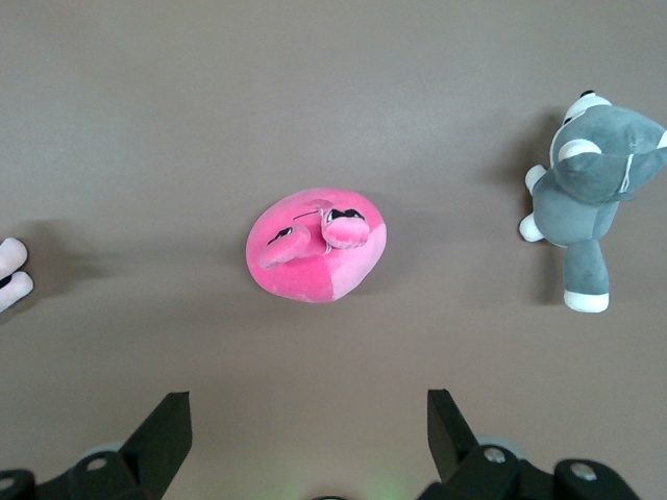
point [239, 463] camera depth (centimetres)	68.1
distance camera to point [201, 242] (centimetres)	61.4
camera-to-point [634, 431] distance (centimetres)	66.4
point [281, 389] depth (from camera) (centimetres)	65.6
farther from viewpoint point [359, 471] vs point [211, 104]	point [359, 471]
